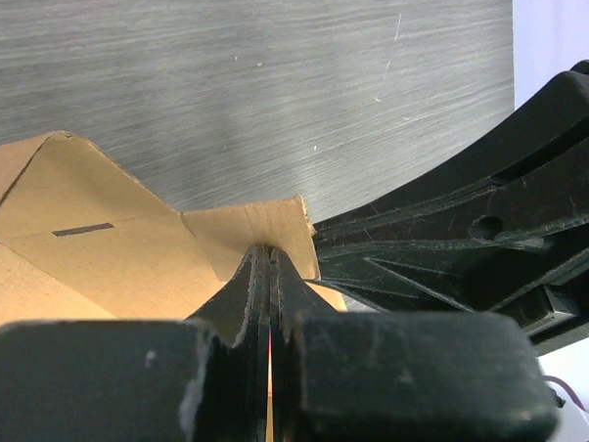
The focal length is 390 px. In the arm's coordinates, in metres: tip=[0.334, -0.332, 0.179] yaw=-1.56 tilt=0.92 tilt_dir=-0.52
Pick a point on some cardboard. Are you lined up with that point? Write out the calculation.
Cardboard: at (122, 248)
Where the gripper would land if lowered straight down: (147, 213)
Gap right in the picture ≈ -0.043 m
Gap up in the picture ≈ -0.001 m
Picture right, in the arm's axes = (cos(yaw), sin(yaw)) = (cos(-1.56), sin(-1.56)) = (0.011, -1.000)
Picture up, in the arm's axes = (-sin(yaw), cos(yaw)) = (1.000, 0.011)
Move = gap right · picture right + gap up · picture up = -0.043 · (0.011, -1.000) + (-0.001) · (1.000, 0.011) = (-0.001, 0.043) m
Target = tip + move = (0.334, -0.332) + (-0.001, 0.043) = (0.333, -0.289) m
Distance to move = √((-0.001)² + 0.043²) = 0.043 m
Lined up (within 0.02 m)? 0.043 ≥ 0.02, so no
